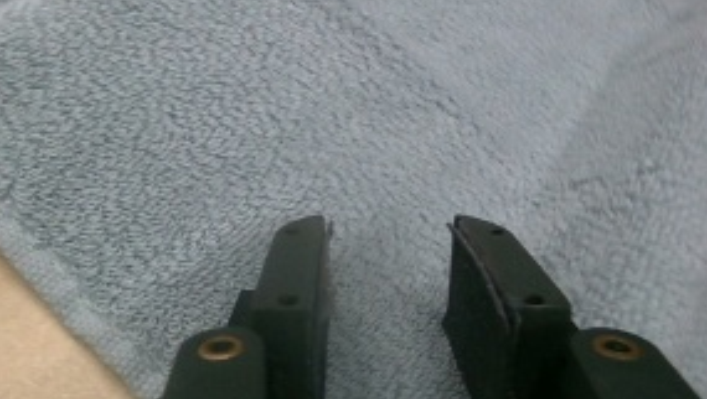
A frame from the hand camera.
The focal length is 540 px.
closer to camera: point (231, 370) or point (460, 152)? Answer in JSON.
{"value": "point (231, 370)"}
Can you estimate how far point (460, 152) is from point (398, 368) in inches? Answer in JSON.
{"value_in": 2.8}
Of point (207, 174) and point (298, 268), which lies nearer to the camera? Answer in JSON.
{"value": "point (298, 268)"}
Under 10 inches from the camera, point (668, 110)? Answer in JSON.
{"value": true}
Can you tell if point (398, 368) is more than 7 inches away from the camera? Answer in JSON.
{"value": false}
